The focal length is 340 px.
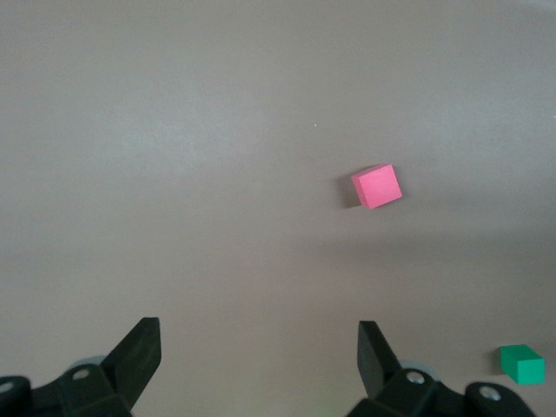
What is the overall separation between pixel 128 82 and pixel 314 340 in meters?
0.605

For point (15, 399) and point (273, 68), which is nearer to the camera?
point (15, 399)

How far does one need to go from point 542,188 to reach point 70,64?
2.948 ft

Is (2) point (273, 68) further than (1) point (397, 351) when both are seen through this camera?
No

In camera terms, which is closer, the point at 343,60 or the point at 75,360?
the point at 343,60

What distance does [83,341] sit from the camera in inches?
26.90

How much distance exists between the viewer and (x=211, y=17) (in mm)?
588

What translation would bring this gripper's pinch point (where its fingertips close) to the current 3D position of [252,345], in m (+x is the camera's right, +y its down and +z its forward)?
(-0.047, 0.207, 0.515)

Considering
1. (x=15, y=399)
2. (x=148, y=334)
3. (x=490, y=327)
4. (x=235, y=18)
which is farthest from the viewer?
(x=490, y=327)

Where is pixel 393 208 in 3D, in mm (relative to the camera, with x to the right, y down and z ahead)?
(213, -6, 634)

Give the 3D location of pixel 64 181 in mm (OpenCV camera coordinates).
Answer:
(-411, -59, 635)

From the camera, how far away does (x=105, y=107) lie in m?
0.614

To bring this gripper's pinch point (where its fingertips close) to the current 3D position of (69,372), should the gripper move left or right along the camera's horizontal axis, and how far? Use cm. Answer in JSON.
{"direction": "left", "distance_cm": 5.9}

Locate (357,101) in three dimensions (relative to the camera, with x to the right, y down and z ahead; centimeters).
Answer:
(13.9, -20.0, 60.6)

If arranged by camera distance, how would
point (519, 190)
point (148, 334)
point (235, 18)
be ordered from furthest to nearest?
point (519, 190), point (235, 18), point (148, 334)

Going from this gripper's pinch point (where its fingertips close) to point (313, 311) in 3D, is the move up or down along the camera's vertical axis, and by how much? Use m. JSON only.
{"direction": "down", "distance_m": 0.134}

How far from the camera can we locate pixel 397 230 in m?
0.640

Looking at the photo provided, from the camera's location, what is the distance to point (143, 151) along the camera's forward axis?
625mm

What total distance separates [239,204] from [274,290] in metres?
0.183

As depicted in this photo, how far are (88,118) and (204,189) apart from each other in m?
0.251

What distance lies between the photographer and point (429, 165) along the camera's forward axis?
0.622m

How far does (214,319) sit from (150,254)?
180mm

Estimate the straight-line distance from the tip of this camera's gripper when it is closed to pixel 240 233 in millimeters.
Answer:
486

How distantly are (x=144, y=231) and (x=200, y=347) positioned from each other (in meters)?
0.259

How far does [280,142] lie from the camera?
0.619m

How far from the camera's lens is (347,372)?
0.685 m

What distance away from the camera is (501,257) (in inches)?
25.39
